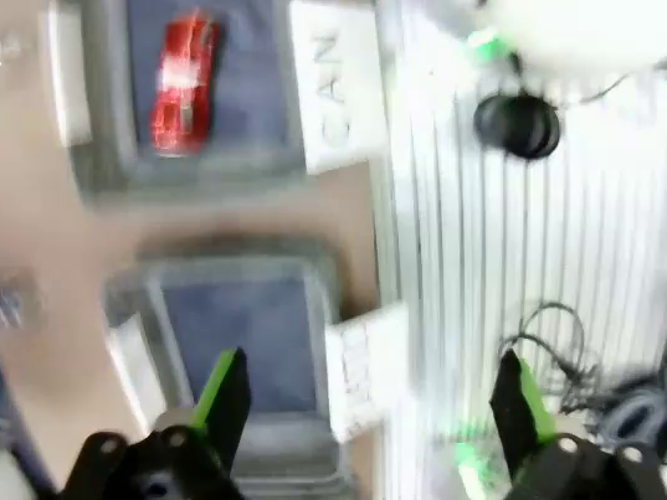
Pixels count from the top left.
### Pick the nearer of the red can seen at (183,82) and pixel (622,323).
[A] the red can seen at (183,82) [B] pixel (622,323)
[A] the red can seen at (183,82)

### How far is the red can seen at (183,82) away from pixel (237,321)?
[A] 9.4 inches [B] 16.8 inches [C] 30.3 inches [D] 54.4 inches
[A] 9.4 inches

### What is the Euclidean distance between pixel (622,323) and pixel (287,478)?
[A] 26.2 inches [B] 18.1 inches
[B] 18.1 inches

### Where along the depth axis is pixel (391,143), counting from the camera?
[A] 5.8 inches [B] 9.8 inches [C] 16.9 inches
[C] 16.9 inches

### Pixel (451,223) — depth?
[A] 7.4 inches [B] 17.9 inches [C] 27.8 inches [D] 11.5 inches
[B] 17.9 inches

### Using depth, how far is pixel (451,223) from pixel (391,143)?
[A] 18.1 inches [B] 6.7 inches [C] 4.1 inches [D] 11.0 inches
[C] 4.1 inches

